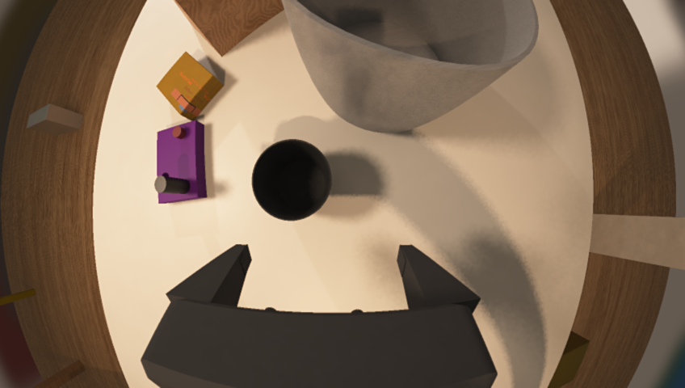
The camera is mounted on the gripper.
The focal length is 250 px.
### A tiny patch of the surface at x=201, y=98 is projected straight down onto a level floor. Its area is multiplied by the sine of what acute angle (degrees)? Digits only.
0

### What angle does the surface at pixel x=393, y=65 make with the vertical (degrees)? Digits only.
0

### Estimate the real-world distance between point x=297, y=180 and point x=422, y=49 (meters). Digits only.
0.223

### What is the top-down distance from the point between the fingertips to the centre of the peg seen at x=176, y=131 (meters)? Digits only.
0.207

